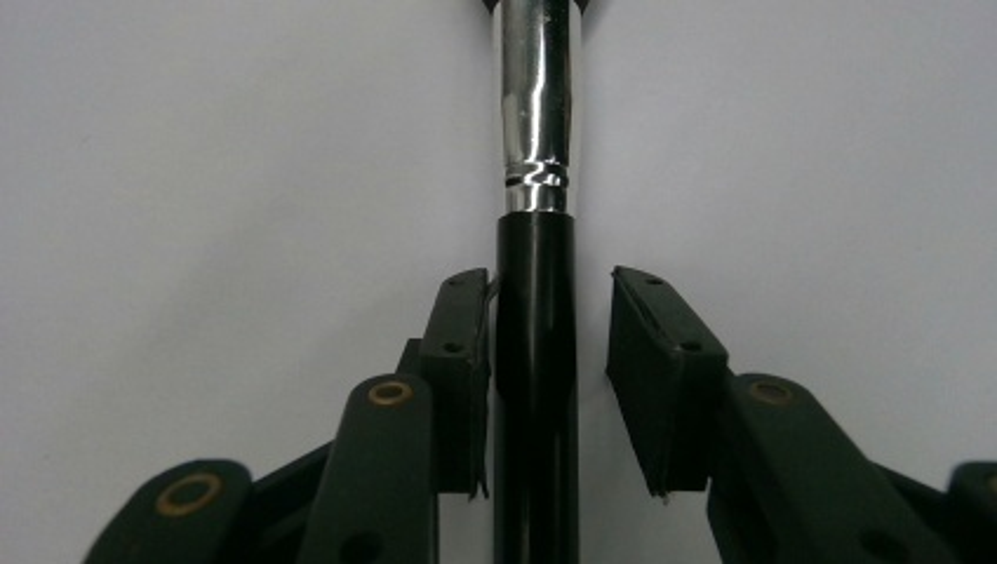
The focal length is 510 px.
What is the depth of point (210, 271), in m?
0.120
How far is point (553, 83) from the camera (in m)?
0.091
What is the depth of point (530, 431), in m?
0.085
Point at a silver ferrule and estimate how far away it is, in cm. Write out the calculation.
Pixel: (537, 24)
Opposite edges: (502, 106), (579, 106)
Apparent size = 579 - 502 = 77 px
Real size ≈ 1.4 cm
Depth = focal length × real size / apparent size = 510 × 1.4 / 77 = 9.3 cm
